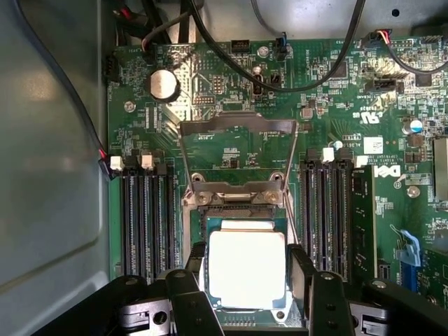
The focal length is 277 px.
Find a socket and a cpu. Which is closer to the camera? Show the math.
Socket: pixel (241, 209), depth ≈ 18.5 cm
Cpu: pixel (247, 264), depth ≈ 13.8 cm
Depths: 13.8 < 18.5
Answer: cpu
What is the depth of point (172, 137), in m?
0.193
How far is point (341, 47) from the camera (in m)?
0.178
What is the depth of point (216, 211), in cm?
18.7
